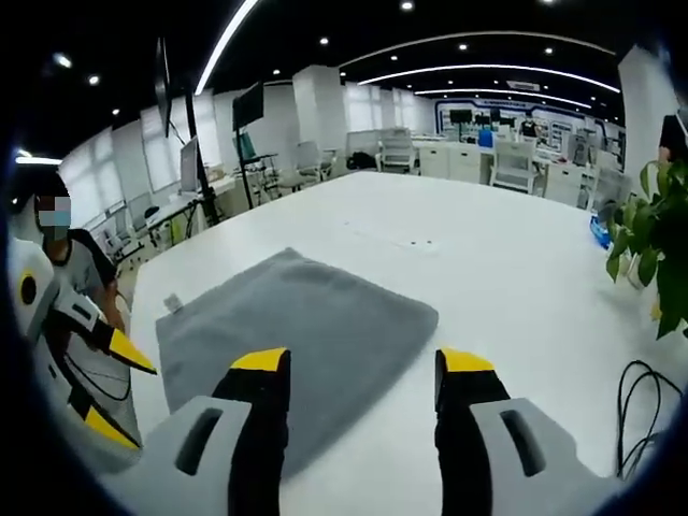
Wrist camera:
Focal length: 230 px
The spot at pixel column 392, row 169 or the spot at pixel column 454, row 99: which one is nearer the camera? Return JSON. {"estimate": "spot at pixel column 392, row 169"}
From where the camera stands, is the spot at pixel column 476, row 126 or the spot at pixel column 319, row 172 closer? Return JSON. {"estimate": "spot at pixel column 319, row 172"}
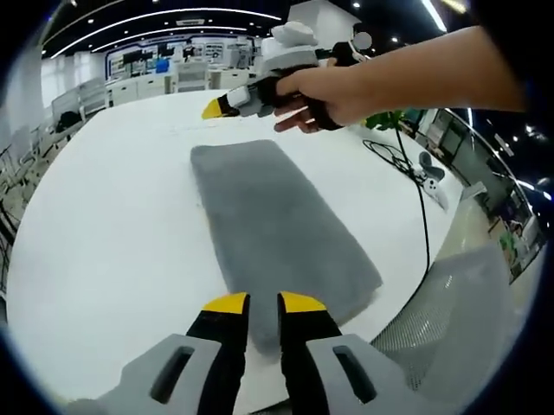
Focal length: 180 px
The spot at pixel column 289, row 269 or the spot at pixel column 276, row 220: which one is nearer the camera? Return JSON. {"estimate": "spot at pixel column 289, row 269"}
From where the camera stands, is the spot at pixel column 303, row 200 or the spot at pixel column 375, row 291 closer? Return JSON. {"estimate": "spot at pixel column 375, row 291"}
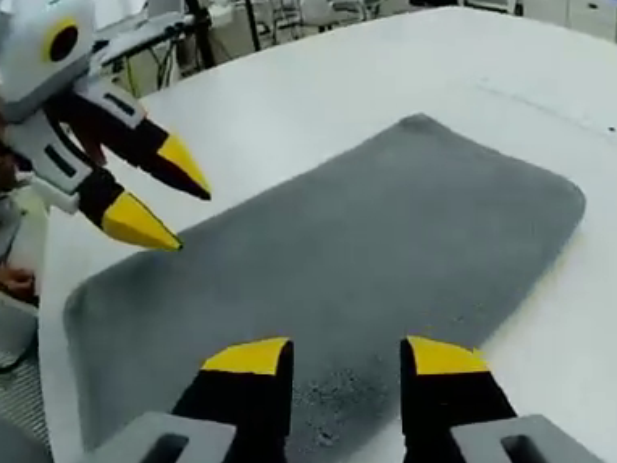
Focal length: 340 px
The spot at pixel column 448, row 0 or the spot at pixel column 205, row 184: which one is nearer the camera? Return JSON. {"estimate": "spot at pixel column 205, row 184"}
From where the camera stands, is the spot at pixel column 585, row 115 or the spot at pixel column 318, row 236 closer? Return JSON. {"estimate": "spot at pixel column 318, row 236"}
